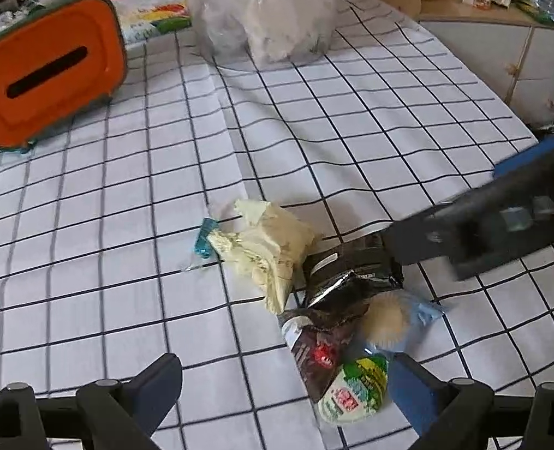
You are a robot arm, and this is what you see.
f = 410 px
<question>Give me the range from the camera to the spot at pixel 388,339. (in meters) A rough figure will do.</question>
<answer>0.24 m.</answer>
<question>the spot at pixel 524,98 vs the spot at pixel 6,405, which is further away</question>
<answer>The spot at pixel 524,98.</answer>
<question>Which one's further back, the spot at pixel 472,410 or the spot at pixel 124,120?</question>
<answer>The spot at pixel 124,120.</answer>
